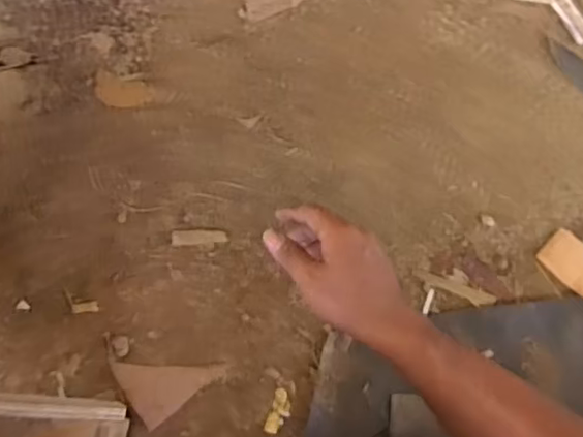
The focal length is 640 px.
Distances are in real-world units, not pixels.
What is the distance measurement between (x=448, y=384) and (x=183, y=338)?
41.4cm

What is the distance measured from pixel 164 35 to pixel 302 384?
47.6 cm

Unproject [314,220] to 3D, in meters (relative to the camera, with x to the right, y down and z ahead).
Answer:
(0.020, 0.002, 0.550)

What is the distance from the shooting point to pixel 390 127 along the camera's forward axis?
78.3 cm

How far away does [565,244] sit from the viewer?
0.746m

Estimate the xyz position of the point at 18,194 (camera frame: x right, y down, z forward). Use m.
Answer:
(-0.343, -0.030, 0.816)

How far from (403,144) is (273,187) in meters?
0.168

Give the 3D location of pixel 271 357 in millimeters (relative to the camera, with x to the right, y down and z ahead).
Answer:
(-25, 172, 789)

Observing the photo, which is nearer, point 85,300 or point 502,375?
point 502,375

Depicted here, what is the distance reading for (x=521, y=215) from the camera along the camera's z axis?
0.759m

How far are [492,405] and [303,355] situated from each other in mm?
358

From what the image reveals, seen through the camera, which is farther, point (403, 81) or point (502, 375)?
point (403, 81)

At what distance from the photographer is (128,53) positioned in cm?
83.8

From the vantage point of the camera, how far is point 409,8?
80.2 centimetres

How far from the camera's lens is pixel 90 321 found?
0.808 metres

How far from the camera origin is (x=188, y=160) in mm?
812

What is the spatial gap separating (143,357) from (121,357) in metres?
0.028

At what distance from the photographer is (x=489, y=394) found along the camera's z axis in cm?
45.6

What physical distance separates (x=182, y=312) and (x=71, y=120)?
278 millimetres

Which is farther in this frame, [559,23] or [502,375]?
[559,23]

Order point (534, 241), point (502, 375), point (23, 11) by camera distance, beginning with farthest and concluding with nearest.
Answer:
point (23, 11) → point (534, 241) → point (502, 375)

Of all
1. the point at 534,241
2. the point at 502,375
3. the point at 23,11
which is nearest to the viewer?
the point at 502,375

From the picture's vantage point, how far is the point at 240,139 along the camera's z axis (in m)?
0.803
